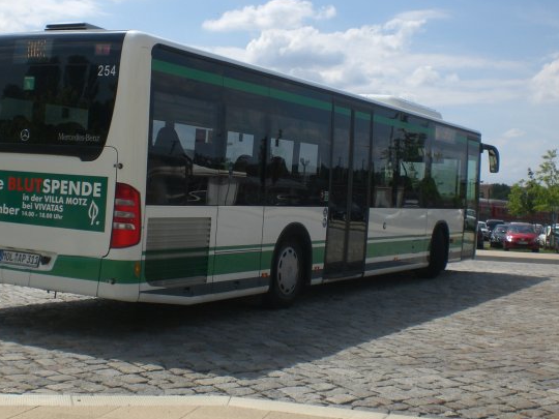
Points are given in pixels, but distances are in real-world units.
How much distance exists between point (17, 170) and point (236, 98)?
2.69 meters

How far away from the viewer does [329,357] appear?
8599 millimetres

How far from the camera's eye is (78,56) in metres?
9.06

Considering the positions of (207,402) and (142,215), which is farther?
(142,215)

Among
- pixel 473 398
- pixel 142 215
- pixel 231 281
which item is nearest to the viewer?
pixel 473 398

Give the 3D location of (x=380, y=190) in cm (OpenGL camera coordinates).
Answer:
(165, 31, -1460)

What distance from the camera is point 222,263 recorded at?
1014 centimetres

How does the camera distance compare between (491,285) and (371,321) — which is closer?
(371,321)

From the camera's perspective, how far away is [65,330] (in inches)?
370

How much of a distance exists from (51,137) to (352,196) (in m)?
5.65

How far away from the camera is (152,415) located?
5908 mm

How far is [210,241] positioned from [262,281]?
4.76ft

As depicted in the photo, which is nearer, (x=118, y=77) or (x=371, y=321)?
(x=118, y=77)

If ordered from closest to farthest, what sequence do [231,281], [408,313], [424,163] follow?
[231,281], [408,313], [424,163]

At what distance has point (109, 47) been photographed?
29.2ft

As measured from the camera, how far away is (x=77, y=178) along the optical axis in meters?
8.91

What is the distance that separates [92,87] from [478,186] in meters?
12.6

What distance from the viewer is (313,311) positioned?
12002 mm

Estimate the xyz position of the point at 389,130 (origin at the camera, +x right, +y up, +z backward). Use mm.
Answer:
(1842, 1319, -14839)

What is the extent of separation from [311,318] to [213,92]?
10.8 feet

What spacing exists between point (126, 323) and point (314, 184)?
3.53 metres

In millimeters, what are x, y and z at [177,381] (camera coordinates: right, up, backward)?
(-834, -1403, -7226)

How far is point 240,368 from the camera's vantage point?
7.85 m
